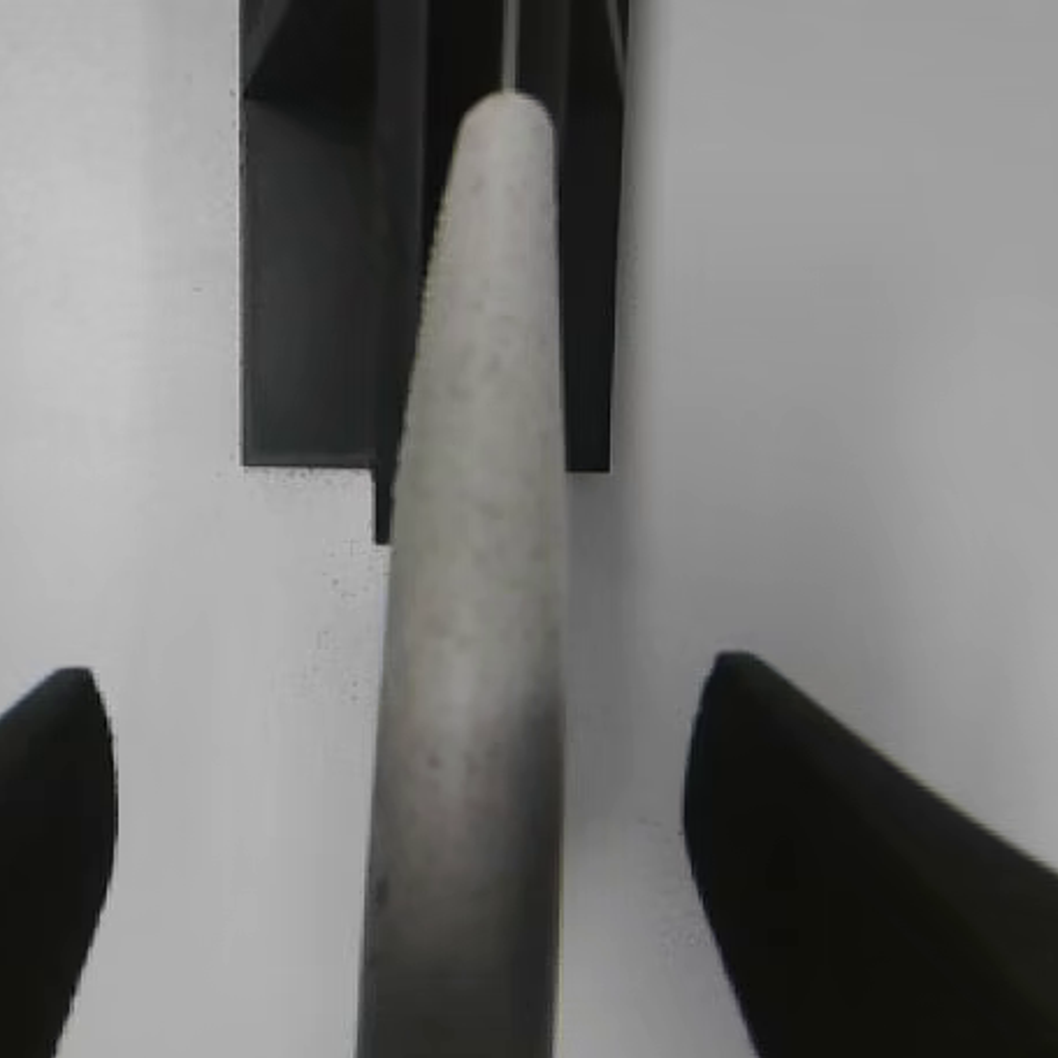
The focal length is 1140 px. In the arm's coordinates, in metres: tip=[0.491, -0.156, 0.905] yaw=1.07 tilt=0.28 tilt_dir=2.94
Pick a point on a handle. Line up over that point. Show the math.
Handle: at (474, 578)
Where the gripper would land: (408, 753)
Offset right in the image ≈ 0.007 m
Offset up in the image ≈ 0.022 m
Image right, in the arm's axes = (cos(yaw), sin(yaw)) = (cos(1.07), sin(1.07)) = (0.480, 0.877)
Image up, in the arm's axes = (-sin(yaw), cos(yaw)) = (-0.877, 0.480)
Move = offset right × image right + offset up × image up = 0.007 × (0.480, 0.877) + 0.022 × (-0.877, 0.480) = (-0.016, 0.017) m
Target = tip + move = (0.491, -0.156) + (-0.016, 0.017) = (0.475, -0.139) m
Distance to move = √((-0.016)² + 0.017²) = 0.023 m
Lined up before moving (within 0.02 m)? 0.023 ≥ 0.02, so no
